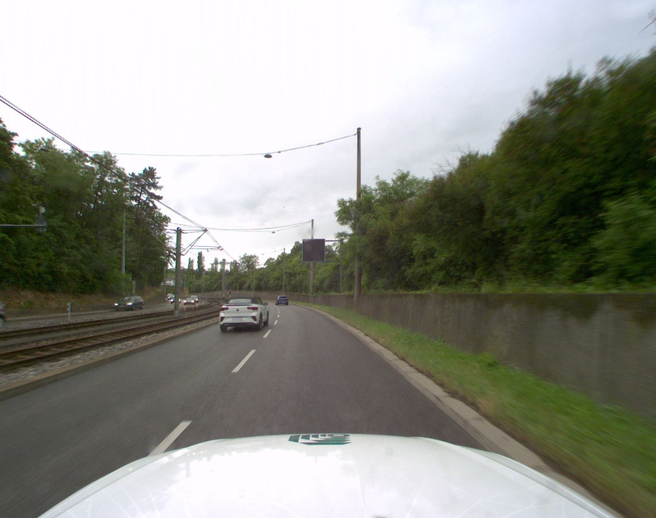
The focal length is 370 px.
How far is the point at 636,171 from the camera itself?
7208 millimetres

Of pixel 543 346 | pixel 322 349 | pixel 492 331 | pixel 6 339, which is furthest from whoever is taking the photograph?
pixel 6 339

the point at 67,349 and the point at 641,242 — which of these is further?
the point at 67,349

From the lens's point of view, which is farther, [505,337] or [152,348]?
[152,348]

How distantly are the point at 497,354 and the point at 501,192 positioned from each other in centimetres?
464

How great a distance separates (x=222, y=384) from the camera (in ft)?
21.0

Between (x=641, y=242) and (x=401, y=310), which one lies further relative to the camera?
(x=401, y=310)

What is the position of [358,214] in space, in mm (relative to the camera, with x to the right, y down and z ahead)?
(1793, -2562, 22679)

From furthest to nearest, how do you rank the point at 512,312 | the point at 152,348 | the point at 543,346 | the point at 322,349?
the point at 152,348
the point at 322,349
the point at 512,312
the point at 543,346

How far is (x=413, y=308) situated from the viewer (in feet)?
38.4

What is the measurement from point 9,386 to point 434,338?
29.0ft

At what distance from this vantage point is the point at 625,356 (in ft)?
13.1

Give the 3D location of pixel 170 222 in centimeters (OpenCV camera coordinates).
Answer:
(-2893, -646, 6799)

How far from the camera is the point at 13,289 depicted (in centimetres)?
2792

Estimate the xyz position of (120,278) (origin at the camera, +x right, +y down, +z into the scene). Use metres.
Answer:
(-25.11, 2.38, 43.95)

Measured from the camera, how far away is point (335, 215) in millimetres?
24373

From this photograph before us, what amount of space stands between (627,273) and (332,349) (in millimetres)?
6570

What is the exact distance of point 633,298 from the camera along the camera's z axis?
398cm

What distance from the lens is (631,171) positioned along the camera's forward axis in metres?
7.35

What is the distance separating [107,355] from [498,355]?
344 inches

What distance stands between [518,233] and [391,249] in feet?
25.9

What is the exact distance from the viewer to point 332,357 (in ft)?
29.1

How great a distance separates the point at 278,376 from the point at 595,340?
4.96 m
